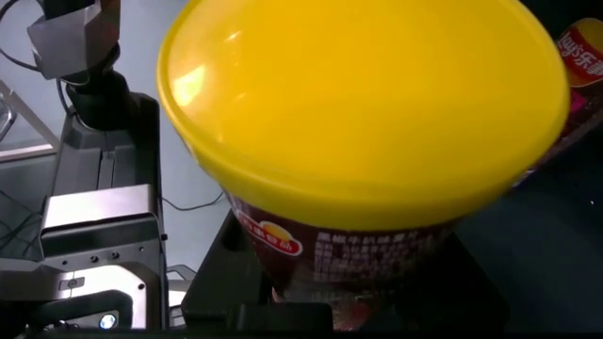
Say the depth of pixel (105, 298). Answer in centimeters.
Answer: 37 cm
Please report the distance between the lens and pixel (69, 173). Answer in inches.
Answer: 18 in
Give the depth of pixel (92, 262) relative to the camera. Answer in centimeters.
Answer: 40 cm
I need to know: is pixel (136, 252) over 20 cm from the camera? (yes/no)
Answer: yes
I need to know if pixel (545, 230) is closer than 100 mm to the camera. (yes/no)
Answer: no
